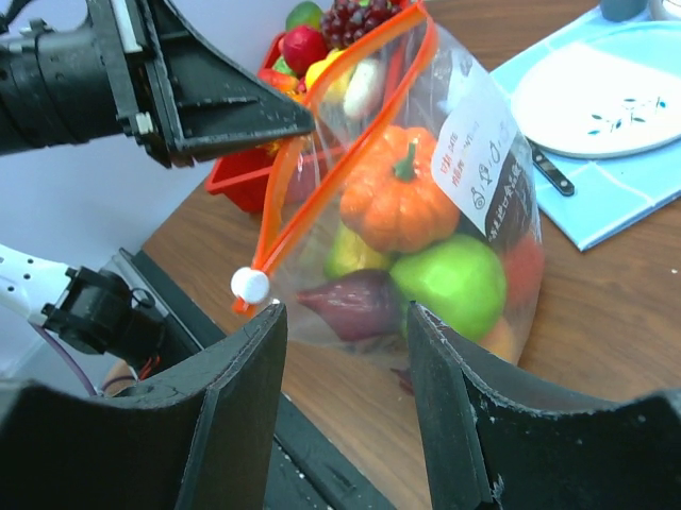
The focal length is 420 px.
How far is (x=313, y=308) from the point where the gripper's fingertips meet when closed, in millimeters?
81

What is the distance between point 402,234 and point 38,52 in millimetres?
212

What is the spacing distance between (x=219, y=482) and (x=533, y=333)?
33.8 centimetres

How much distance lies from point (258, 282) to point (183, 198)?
693 mm

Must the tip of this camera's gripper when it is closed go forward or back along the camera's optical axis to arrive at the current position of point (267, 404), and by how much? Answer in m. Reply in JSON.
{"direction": "back", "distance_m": 0.036}

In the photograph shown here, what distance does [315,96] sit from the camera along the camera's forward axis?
10.46 inches

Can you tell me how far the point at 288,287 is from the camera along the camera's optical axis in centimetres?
21.8

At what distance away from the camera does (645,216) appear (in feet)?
1.20

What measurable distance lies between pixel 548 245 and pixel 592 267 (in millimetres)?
44

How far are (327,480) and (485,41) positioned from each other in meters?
0.63

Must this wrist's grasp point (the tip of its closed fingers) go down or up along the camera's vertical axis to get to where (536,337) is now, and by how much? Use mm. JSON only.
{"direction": "down", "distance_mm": 47}

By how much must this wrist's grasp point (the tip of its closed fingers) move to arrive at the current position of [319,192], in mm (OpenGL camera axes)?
(-14, 54, -68)

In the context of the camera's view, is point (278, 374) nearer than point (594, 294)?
Yes

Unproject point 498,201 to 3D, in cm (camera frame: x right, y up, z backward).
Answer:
(9.5, 3.8, -26.6)

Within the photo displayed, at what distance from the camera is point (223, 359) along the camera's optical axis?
0.09 m

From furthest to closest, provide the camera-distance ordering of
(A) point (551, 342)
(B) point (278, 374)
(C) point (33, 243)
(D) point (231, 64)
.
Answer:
1. (C) point (33, 243)
2. (A) point (551, 342)
3. (D) point (231, 64)
4. (B) point (278, 374)

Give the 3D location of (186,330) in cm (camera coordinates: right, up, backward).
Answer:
(-22.3, -9.5, -57.3)

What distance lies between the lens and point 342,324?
0.23 meters

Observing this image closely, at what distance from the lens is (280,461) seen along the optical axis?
397 mm

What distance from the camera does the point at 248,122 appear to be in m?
0.25

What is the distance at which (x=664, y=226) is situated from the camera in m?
0.36

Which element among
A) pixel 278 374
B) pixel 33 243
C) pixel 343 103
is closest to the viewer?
pixel 278 374

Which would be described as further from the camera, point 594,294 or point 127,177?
point 127,177

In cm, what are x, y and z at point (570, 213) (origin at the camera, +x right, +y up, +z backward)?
(21.2, 4.7, -39.8)

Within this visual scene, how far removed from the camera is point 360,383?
40.7 cm

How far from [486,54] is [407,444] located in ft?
1.80

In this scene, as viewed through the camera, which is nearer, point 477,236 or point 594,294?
point 477,236
